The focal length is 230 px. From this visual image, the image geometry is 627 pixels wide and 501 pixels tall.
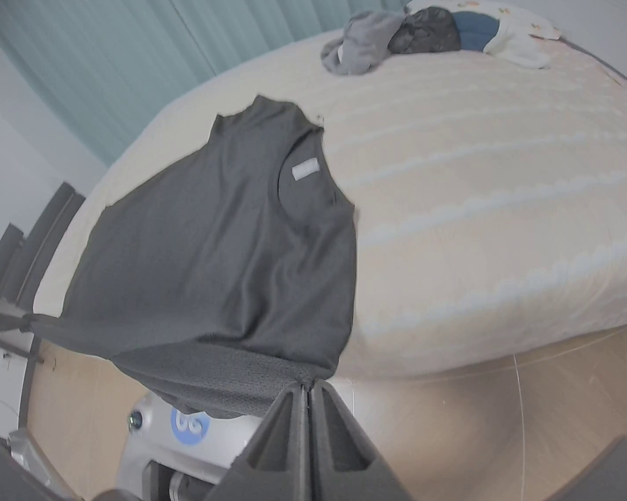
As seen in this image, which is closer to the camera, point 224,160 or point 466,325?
point 466,325

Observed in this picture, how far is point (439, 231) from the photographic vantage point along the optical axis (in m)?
0.176

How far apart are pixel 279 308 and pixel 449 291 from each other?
136 millimetres

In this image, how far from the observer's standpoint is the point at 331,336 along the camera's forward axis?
0.163m

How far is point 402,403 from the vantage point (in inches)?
16.64

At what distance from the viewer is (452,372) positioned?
0.428 m

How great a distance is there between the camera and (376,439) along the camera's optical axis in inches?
15.44

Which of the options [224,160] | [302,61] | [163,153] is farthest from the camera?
[302,61]

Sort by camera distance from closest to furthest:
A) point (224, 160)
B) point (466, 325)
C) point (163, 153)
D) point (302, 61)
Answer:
point (466, 325), point (224, 160), point (163, 153), point (302, 61)

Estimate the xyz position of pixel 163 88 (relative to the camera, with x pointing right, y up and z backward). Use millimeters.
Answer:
(-1101, 1242, -1293)

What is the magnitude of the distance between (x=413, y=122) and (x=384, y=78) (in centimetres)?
19.5

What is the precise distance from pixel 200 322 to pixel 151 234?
0.213 metres

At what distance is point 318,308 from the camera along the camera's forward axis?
17.3cm

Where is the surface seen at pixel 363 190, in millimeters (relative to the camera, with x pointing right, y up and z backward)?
(51, 62, -228)

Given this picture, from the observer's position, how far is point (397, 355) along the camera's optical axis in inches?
7.70

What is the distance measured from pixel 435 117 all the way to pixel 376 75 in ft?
0.709

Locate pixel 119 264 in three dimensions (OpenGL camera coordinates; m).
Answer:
(-0.323, -0.019, -0.304)

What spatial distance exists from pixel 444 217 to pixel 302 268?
0.131 metres

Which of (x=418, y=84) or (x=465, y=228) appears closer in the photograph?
(x=465, y=228)

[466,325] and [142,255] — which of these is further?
[142,255]

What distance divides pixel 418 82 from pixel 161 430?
0.775 metres

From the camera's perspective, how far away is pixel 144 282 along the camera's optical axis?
26.0 cm

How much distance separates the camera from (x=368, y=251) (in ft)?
0.618
